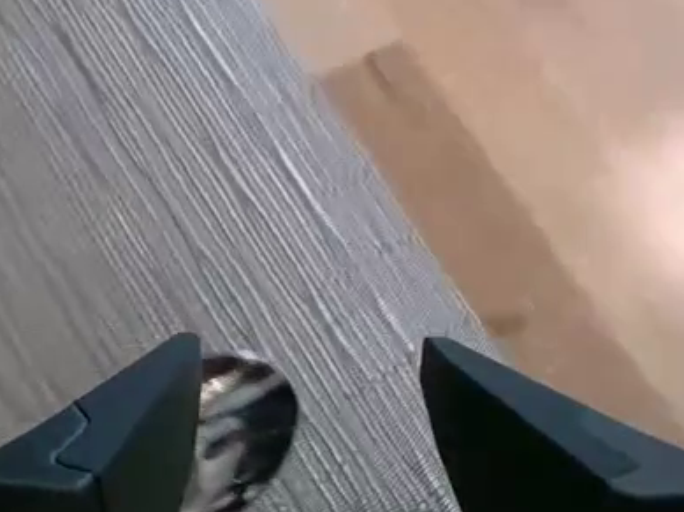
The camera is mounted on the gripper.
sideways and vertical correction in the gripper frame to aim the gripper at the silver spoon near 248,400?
0.01 metres left, then 0.03 metres down.
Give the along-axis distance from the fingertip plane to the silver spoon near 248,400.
Roughly 0.03 metres.
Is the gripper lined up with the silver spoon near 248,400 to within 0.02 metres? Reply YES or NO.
NO
